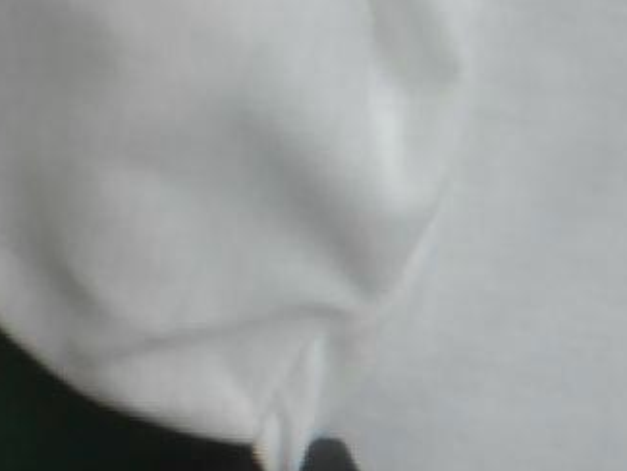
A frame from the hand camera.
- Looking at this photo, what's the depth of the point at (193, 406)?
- Roughly 12.0 cm
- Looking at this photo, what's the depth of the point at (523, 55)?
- Roughly 12.9 cm
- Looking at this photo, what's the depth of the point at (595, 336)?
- Roughly 12.7 cm
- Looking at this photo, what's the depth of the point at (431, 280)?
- Roughly 12.8 cm
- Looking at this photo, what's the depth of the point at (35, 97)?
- Roughly 11.9 cm
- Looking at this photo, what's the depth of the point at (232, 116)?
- Roughly 12.0 cm
